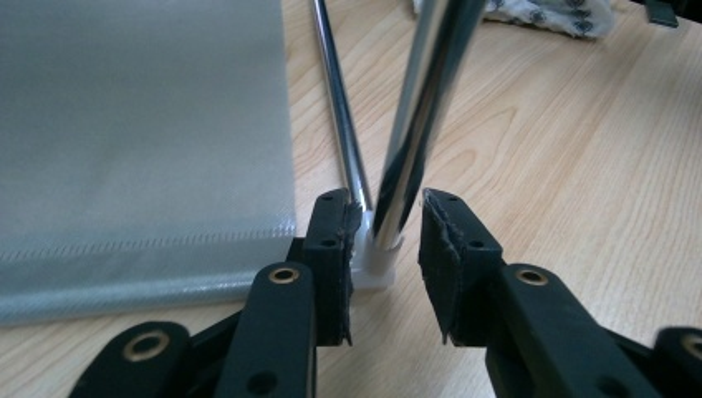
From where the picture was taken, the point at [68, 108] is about 16.8 cm away.
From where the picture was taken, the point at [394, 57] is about 22.3 cm away.
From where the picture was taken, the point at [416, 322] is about 12.0 cm away.
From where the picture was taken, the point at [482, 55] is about 23.4 cm away.
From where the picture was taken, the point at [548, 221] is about 15.2 cm away.
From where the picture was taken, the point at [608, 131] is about 19.5 cm away.
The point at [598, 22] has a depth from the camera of 26.7 cm.
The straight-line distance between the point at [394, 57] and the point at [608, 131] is 12.8 cm.
